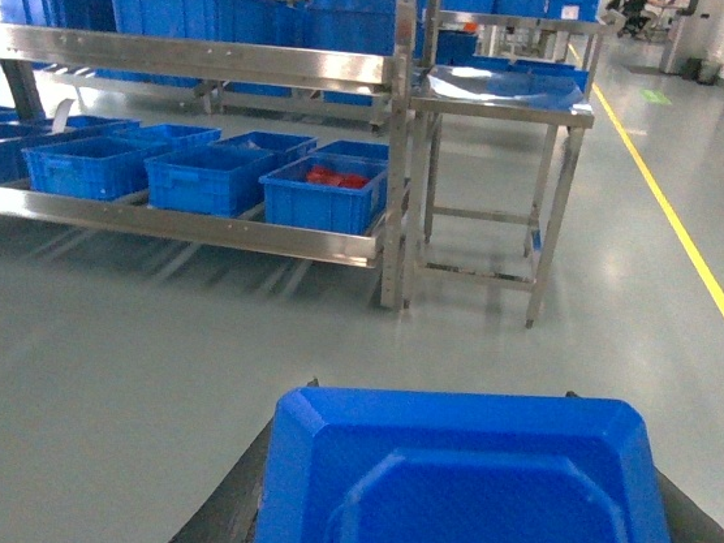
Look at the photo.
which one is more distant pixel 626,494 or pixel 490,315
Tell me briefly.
Pixel 490,315, by depth.

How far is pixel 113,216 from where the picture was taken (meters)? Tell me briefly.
Around 1.89m.

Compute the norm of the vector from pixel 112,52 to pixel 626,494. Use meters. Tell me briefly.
About 1.85m, straight-line.

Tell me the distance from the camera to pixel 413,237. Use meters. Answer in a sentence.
I'd estimate 1.86m.

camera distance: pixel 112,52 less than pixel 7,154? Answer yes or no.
Yes.

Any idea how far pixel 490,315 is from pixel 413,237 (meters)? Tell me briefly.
About 0.44m.

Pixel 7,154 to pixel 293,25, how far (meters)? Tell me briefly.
Estimated: 1.16m.

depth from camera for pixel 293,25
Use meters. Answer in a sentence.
It's about 2.08m away.

